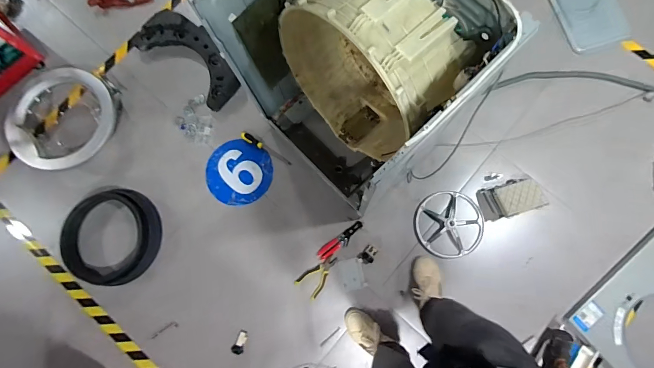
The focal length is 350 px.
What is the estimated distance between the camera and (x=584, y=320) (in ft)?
4.109

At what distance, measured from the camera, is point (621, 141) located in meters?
1.430

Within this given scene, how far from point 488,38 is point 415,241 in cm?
79.0

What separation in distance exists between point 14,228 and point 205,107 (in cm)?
94.4

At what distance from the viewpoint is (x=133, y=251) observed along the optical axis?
145.0cm

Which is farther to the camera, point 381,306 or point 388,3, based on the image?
point 381,306

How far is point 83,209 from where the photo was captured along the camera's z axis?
4.772 ft

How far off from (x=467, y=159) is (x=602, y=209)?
1.906 ft

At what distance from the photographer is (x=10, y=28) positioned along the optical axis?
1.521 meters

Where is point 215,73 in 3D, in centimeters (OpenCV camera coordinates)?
(-47.9, -47.9, 153.1)

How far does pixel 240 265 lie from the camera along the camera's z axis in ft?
4.776

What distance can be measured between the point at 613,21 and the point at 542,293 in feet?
3.935

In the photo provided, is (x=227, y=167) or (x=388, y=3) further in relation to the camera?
(x=227, y=167)

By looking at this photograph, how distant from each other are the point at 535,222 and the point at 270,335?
1128mm

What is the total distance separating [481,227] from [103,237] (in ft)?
4.964

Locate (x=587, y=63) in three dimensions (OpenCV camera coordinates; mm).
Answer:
(1135, -524, 1469)

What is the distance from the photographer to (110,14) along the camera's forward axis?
162.5 centimetres

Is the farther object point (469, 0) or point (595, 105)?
point (595, 105)

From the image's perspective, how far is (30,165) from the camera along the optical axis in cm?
143.3

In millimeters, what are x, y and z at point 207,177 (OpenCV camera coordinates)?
(-499, -28, 1503)

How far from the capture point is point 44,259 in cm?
147.2
